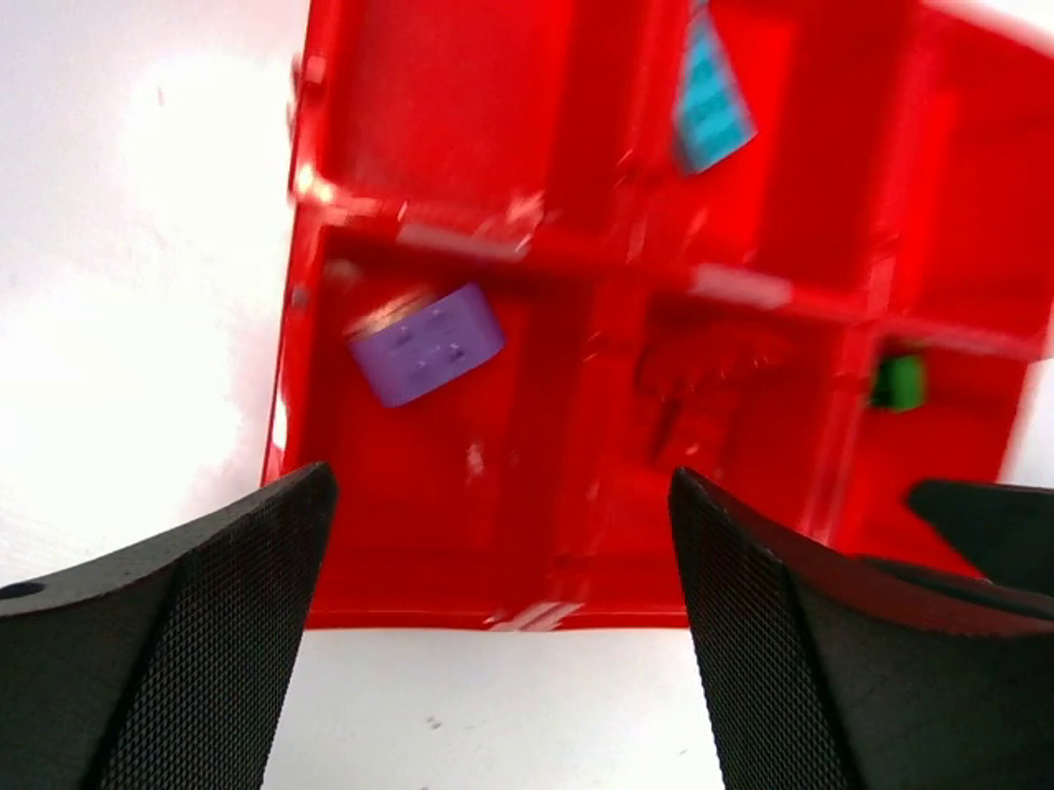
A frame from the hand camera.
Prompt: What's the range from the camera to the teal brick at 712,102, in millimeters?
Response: 298 mm

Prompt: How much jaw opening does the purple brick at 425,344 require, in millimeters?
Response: 33 mm

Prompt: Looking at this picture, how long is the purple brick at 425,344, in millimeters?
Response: 60 mm

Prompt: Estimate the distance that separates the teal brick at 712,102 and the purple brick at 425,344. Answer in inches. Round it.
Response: 7 in

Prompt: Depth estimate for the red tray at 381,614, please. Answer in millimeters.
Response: 276 mm

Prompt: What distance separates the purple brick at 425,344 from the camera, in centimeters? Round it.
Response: 27 cm

